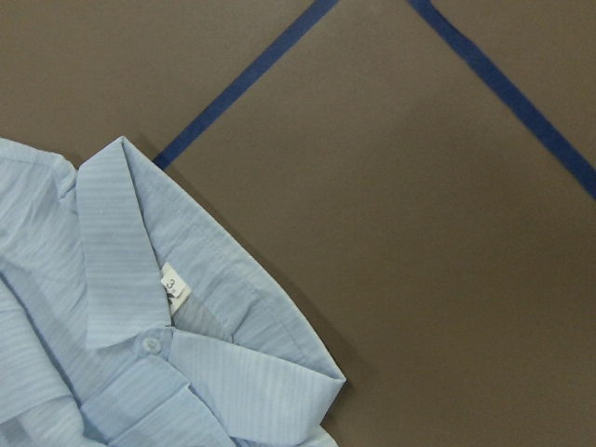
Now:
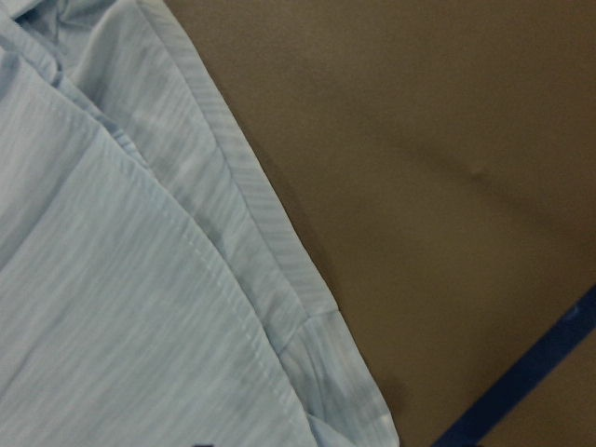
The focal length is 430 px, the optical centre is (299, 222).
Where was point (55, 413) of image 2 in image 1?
out of view
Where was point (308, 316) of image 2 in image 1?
out of view
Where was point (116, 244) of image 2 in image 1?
out of view
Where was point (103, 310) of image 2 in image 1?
out of view
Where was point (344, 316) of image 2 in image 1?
out of view
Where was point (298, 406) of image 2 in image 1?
out of view
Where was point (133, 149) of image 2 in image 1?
out of view
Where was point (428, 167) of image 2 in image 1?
out of view
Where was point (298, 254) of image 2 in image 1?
out of view
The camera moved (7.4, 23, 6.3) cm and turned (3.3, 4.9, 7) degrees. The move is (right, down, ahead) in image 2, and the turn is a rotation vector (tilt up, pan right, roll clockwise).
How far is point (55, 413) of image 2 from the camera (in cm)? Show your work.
In image 1: out of view, so can't triangulate
Depth ≈ 17.5 cm
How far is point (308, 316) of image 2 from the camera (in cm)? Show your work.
In image 1: out of view, so can't triangulate
Depth ≈ 16.0 cm
